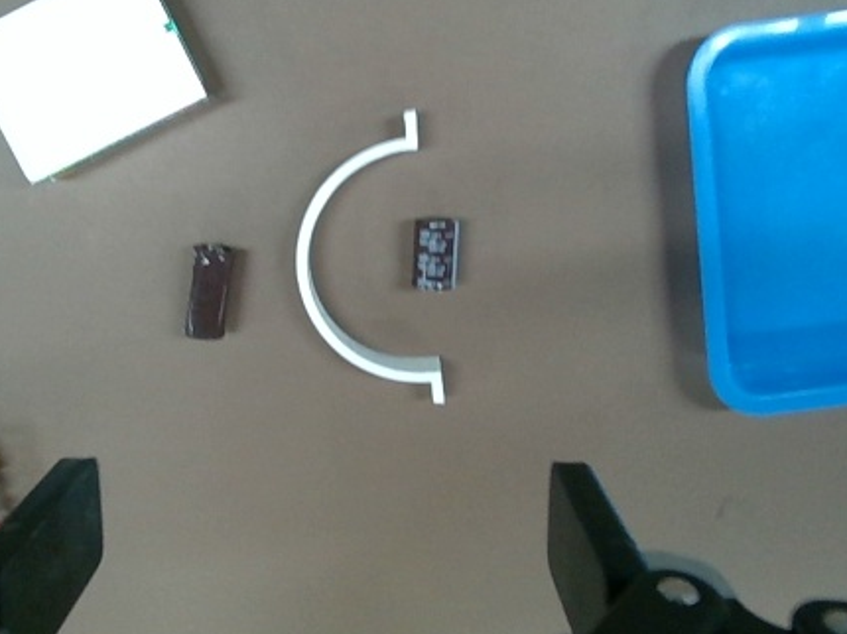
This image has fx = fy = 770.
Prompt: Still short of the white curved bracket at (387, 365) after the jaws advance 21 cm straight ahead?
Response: yes

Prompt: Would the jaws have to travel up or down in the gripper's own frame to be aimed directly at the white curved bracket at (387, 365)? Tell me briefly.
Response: Move down.

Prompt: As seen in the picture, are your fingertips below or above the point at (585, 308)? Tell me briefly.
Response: The fingertips appear below the point at (585, 308) in the picture.

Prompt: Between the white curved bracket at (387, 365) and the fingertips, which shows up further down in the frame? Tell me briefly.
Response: In the frame, the fingertips appear further down.

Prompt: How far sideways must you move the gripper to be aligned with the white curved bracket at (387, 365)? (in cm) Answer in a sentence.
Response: Centering the tool tip on the white curved bracket at (387, 365) calls for a sideways translation of 2.0 cm right.

